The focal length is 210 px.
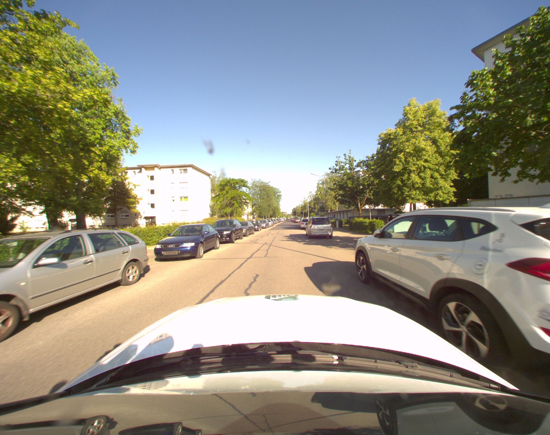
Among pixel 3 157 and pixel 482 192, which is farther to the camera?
pixel 482 192

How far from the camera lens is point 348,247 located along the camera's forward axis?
1016 cm

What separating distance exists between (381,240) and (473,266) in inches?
76.7

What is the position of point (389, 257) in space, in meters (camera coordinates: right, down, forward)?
(1.95, 0.71, 3.61)

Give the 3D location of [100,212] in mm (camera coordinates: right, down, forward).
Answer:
(-20484, -420, 23696)

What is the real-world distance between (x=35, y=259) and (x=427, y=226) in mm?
6060

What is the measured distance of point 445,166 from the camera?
7.93 m

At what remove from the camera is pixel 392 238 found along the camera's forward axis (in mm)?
3645

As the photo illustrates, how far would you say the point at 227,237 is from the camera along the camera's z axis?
13128 mm

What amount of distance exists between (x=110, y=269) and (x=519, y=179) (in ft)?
37.5

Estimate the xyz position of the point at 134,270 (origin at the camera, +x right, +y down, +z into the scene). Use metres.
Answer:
(-3.72, 1.37, 5.31)

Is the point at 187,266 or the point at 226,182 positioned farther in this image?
the point at 226,182

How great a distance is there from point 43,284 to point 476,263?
5.90 meters

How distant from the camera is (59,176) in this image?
41.7 ft

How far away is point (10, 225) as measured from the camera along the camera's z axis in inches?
1132

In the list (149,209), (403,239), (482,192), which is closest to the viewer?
(403,239)

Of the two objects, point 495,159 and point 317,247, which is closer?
point 495,159

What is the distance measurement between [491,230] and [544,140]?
20.4 ft

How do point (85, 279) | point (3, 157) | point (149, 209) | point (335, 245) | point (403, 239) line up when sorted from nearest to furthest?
point (403, 239) < point (85, 279) < point (3, 157) < point (335, 245) < point (149, 209)

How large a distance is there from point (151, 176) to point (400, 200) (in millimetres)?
43653

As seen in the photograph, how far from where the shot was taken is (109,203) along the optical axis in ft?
113

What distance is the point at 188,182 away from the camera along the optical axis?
39462 mm

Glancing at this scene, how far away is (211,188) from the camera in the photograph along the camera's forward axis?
196 ft
